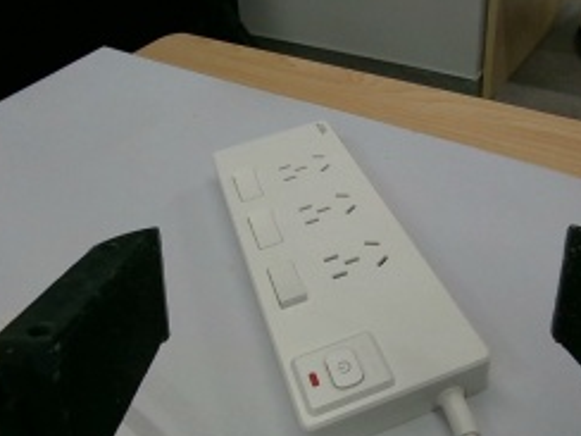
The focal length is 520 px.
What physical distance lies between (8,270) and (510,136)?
1.213 ft

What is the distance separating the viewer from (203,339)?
0.902ft

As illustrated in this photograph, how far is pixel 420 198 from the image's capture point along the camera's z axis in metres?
0.328

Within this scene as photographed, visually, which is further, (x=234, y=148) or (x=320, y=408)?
(x=234, y=148)

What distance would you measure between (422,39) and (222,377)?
1.415m

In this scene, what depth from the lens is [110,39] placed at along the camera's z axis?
1.133m

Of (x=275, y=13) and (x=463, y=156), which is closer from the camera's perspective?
(x=463, y=156)

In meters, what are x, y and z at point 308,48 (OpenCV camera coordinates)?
(0.062, -0.561, 1.718)

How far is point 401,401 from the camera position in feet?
0.692

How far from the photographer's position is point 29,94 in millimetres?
545

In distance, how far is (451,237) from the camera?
299 millimetres

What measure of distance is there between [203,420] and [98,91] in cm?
38.6

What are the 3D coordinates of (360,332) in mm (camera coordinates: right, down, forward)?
(32, 51, 231)

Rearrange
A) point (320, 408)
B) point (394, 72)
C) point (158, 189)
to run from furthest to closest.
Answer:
1. point (394, 72)
2. point (158, 189)
3. point (320, 408)

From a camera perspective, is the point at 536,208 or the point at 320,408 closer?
the point at 320,408

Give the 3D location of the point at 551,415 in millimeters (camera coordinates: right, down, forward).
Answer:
(111, 84, 213)

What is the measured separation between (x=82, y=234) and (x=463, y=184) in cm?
25.7

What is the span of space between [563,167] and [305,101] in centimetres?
22.9

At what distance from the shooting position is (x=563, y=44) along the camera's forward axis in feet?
5.456

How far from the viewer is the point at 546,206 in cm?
30.4

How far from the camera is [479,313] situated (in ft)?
0.844

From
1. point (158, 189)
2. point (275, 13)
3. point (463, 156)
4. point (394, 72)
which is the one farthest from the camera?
point (275, 13)

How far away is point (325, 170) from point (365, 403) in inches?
6.18
